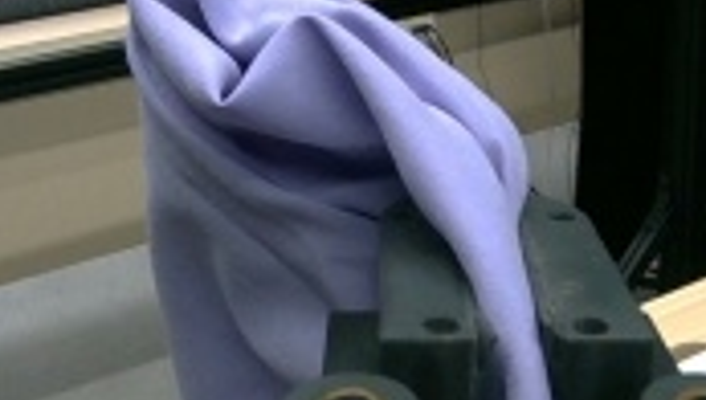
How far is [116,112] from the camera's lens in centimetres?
161.4

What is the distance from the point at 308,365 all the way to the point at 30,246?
1.602 m

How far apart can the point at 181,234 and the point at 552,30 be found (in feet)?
6.282

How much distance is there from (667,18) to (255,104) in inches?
61.50

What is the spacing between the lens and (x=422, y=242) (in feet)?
0.327

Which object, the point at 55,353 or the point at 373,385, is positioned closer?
the point at 373,385

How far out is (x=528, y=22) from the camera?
6.288 ft

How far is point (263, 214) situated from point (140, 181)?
1.607m

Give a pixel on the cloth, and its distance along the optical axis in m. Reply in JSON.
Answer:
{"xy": [316, 161], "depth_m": 0.120}

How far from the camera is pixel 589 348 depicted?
80mm

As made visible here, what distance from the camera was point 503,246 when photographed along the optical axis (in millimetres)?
94

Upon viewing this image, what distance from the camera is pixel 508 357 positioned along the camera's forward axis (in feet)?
0.284

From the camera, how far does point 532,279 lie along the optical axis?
9.4 cm

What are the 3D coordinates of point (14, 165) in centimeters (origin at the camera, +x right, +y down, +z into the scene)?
(-58.2, -6.0, 156.0)

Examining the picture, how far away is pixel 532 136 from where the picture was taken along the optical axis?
207.1 cm

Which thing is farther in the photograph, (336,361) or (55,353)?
(55,353)

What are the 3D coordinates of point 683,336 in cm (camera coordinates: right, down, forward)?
(24.9, 10.3, 65.2)

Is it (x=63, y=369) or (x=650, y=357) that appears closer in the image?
(x=650, y=357)
